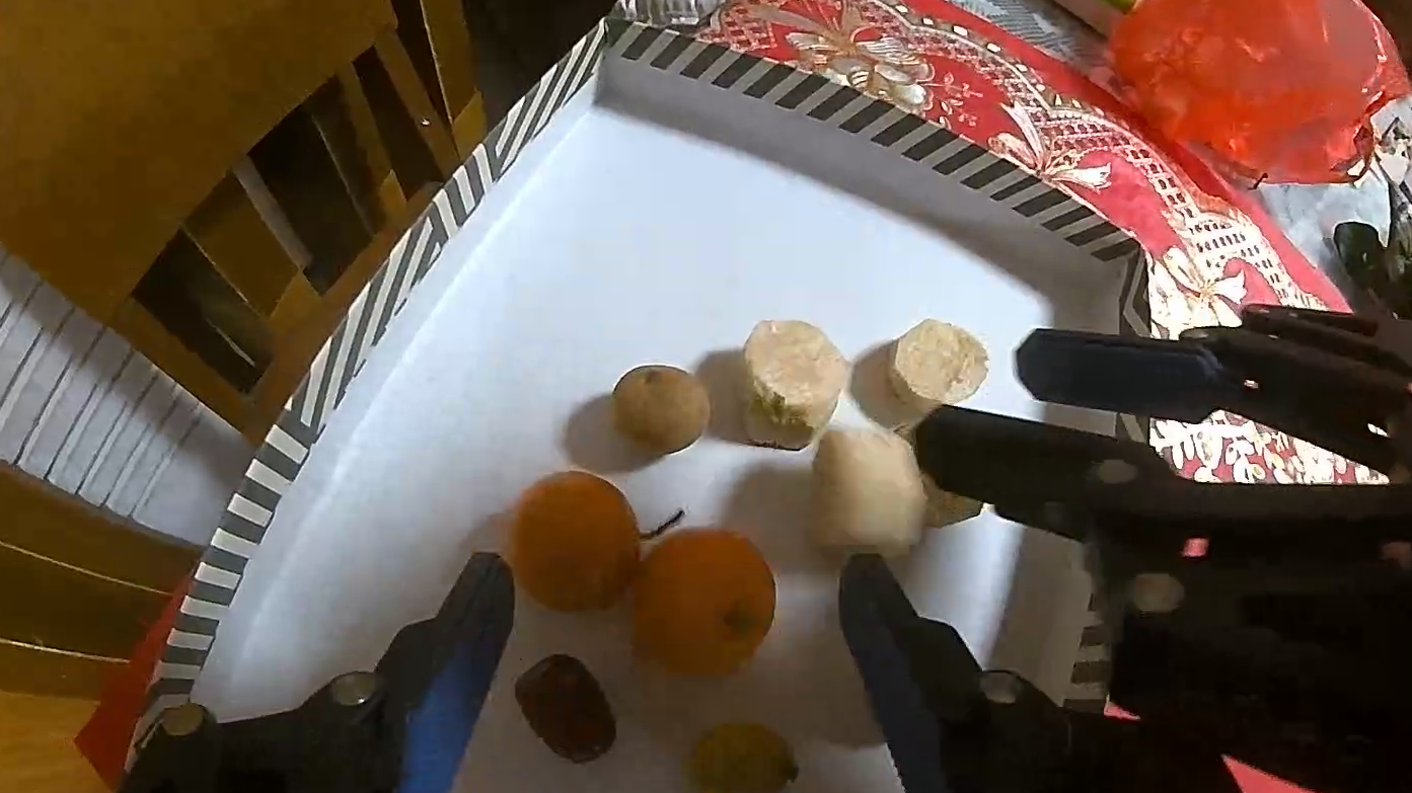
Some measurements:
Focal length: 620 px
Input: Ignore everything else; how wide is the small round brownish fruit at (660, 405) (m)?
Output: 0.026
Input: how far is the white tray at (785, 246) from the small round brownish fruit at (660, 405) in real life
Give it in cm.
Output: 8.4
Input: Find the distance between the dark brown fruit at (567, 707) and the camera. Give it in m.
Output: 0.133
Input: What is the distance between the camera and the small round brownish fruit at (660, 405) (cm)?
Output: 16.0
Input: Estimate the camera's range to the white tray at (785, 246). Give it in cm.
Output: 20.9
